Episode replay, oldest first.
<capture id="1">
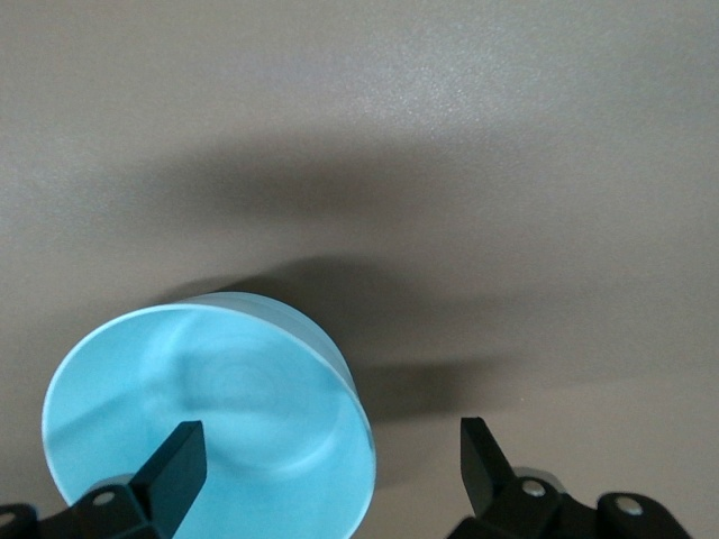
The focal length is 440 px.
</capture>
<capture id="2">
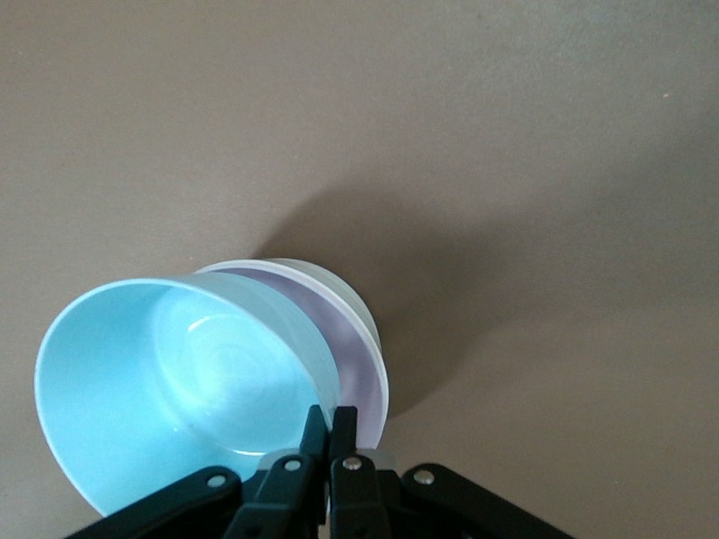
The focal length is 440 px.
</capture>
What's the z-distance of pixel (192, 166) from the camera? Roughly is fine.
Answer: roughly 22 cm
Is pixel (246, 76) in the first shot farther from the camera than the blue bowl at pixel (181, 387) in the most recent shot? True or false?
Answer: false
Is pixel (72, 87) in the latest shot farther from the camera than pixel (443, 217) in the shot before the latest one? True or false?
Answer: true
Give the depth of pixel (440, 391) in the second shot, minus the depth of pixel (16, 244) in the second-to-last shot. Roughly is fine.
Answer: 4 cm
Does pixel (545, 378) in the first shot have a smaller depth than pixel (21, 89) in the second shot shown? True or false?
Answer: true
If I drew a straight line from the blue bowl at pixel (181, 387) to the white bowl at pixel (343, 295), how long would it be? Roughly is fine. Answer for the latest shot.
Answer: roughly 8 cm
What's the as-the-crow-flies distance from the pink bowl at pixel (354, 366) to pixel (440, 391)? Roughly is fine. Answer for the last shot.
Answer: roughly 5 cm
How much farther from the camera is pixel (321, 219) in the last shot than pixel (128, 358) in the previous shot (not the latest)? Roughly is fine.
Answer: 3 cm
